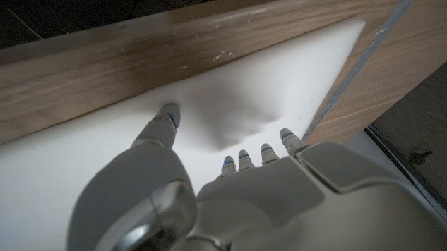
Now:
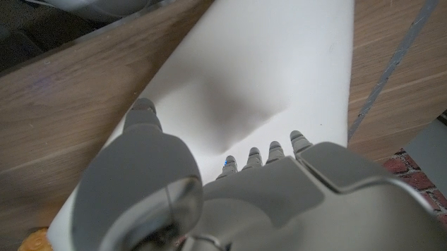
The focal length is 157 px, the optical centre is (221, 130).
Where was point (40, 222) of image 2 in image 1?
out of view
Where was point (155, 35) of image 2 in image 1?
[49, 88]
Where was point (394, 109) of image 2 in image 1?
[327, 135]
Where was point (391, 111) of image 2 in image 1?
[324, 136]
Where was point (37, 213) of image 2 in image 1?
out of view
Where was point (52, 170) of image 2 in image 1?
out of view
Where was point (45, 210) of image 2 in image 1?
out of view
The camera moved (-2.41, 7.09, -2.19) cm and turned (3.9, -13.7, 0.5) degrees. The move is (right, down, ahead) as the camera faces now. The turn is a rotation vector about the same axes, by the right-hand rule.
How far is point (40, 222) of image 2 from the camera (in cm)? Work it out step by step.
In image 1: out of view, so can't triangulate
Estimated depth ≈ 41.5 cm
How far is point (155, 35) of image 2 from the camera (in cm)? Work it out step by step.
In image 1: (49, 88)
Lens distortion: small, but non-square pixels can throw off triangulation
Estimated depth ≈ 15.8 cm
